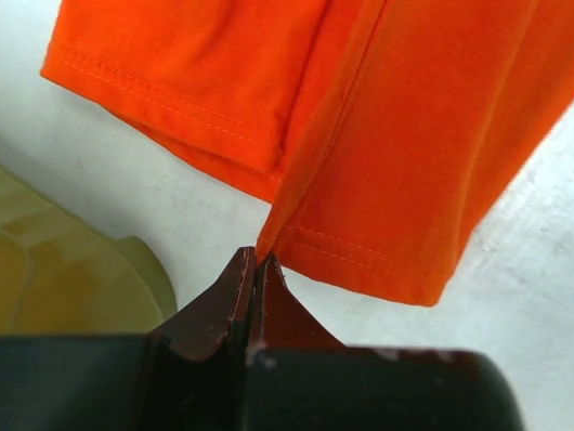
Q: If I'm looking through this camera, how far away is the point at (185, 59)?
A: About 17.8 centimeters
Q: What distance is the point at (66, 290) from the camera at?
A: About 16.7 centimeters
Q: Guess how far the point at (61, 110) is from the lens.
A: About 21.5 centimeters
Q: Is the point at (427, 89) nearer the camera than the point at (272, 299), or is it the reverse?
A: The point at (272, 299)
Q: Is the point at (443, 143) or the point at (157, 227) the nearer one?
A: The point at (443, 143)
Q: I'd like to know the distance between the point at (157, 227) and the point at (427, 89).
A: About 14.9 centimeters
Q: In the actual world, the point at (443, 143) is how far from the point at (66, 290)?
A: About 15.7 centimeters
